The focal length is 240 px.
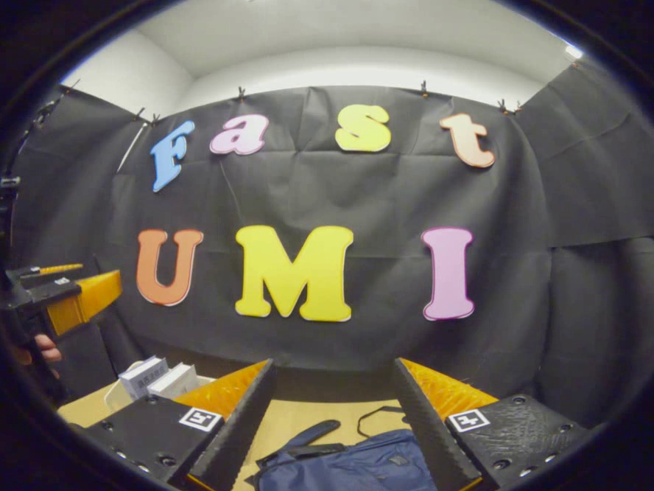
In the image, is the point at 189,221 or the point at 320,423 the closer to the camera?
the point at 320,423

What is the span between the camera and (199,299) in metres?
0.701

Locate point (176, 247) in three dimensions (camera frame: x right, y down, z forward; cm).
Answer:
(-50.7, -1.0, 70.8)

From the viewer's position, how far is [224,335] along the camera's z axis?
0.670 metres

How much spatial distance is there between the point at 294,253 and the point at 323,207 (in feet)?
0.572

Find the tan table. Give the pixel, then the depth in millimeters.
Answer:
(299, 419), 562 millimeters

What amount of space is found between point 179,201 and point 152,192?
14.2cm

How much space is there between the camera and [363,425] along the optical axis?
1.710 feet

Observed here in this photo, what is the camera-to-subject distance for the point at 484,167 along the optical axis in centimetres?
67.9

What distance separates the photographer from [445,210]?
2.189 ft

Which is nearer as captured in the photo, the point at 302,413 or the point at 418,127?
the point at 302,413

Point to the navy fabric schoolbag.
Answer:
(350, 471)

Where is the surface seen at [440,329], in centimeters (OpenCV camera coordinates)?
(32.6, 26.5, 60.3)

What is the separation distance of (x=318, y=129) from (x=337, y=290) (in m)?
0.603

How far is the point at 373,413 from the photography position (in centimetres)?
59.1

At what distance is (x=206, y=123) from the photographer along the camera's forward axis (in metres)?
0.745

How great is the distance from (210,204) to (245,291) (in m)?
0.353

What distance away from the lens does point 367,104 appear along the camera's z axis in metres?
0.759
